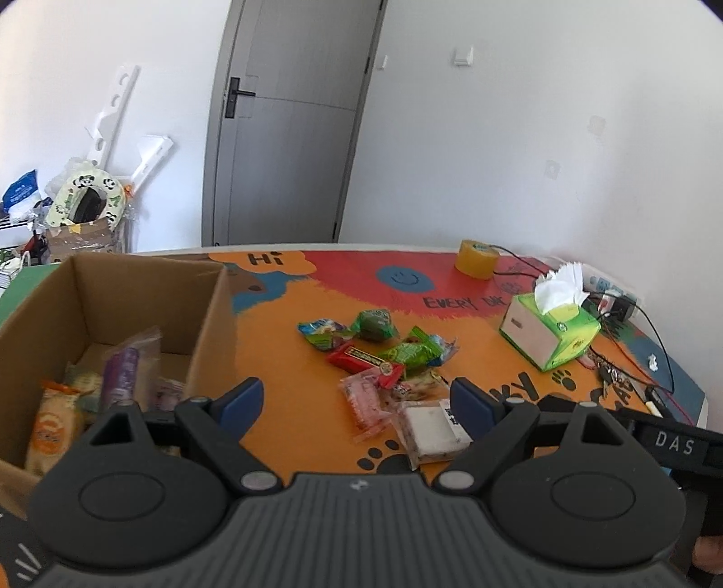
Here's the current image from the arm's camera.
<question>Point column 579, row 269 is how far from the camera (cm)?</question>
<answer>41 cm</answer>
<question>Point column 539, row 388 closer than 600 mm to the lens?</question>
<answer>yes</answer>
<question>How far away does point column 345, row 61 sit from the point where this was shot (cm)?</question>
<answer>155 cm</answer>
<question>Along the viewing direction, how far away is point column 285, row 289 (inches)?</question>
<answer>17 in</answer>
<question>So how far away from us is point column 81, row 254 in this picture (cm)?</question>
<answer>21 cm</answer>
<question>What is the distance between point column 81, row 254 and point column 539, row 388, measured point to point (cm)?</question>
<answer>49 cm</answer>
